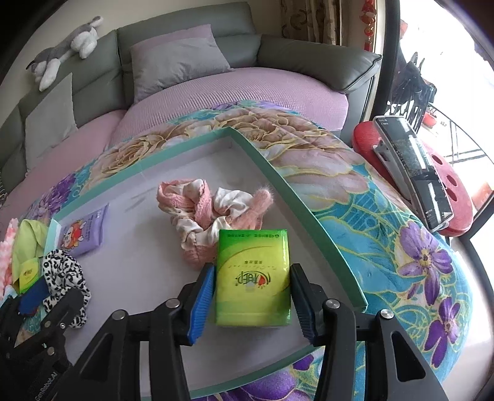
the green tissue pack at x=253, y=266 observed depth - 4 inches
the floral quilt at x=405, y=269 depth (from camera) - 5 inches
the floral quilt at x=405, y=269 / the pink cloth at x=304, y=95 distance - 22 inches
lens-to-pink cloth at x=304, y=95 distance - 19 inches
